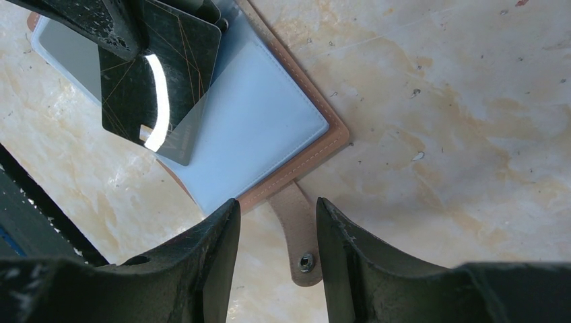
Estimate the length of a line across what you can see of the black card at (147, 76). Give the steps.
True size ≈ 5.1 cm
Edges: (100, 64), (205, 92)
Apparent size = √((205 - 100)² + (92 - 64)²) = 109 px
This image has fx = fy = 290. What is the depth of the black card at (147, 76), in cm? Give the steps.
Distance from the camera = focal length · true size / apparent size = 290 · 5.1 / 109 = 13.6 cm
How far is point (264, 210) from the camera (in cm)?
17.5
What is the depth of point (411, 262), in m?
0.07
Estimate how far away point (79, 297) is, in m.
0.04
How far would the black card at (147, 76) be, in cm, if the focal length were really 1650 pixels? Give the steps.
Distance from the camera = focal length · true size / apparent size = 1650 · 5.1 / 109 = 77.2 cm
